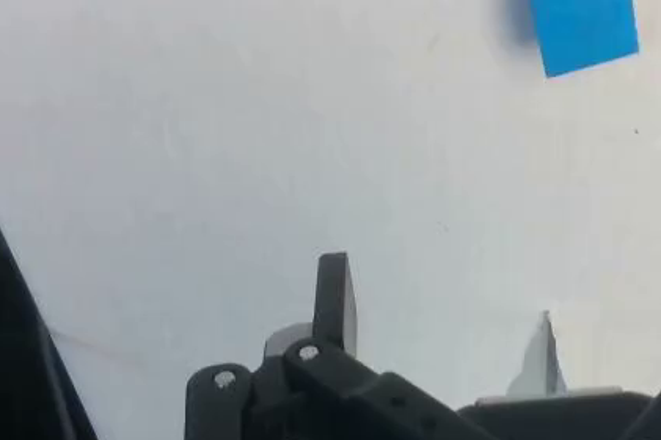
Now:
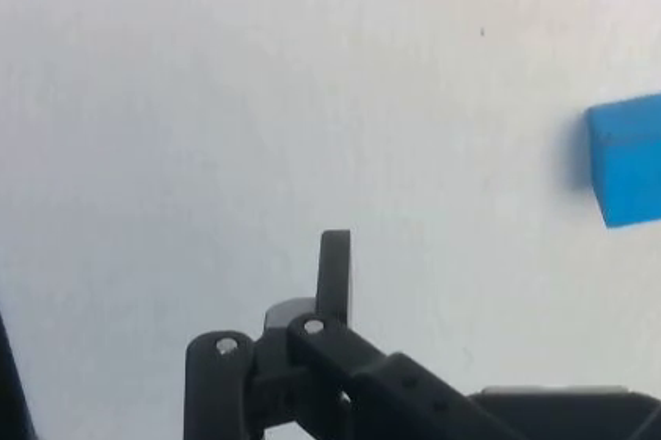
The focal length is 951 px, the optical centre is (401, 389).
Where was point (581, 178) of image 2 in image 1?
[524, 29]
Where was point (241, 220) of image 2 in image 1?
[198, 106]
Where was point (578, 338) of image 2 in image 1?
[548, 200]
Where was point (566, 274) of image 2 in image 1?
[525, 133]
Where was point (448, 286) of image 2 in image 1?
[410, 157]
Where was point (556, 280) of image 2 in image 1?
[516, 141]
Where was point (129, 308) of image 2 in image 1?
[111, 204]
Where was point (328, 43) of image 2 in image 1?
out of view
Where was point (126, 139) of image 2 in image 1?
[77, 33]
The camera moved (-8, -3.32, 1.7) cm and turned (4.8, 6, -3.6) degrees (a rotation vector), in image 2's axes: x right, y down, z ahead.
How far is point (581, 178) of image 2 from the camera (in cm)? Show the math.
In image 1: (524, 29)
Lens distortion: small
Corrected for the turn = (524, 29) rotated by (-4.8, -6, 3.6) degrees = (441, 125)
Shift in x = 441 - 581 = -140 px
Pixels from centre = 441 - 401 = 40 px
Depth = (focal length * move right - pixels from centre * move ahead) / shift = (951 * (-8) - 40 * 1.7) / (-140) = (-7608 - 68) / (-140) = -7676 / (-140) = 54.8 cm
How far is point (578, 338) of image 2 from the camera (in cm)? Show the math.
In image 1: (548, 200)
Lens distortion: small
Corrected for the turn = (548, 200) rotated by (-4.8, -6, 3.6) degrees = (455, 290)
Shift in x = 455 - 578 = -123 px
Pixels from centre = 455 - 401 = 54 px
Depth = (focal length * move right - pixels from centre * move ahead) / shift = (951 * (-8) - 54 * 1.7) / (-123) = (-7608 - 91.8) / (-123) = -7699.8 / (-123) = 62.6 cm
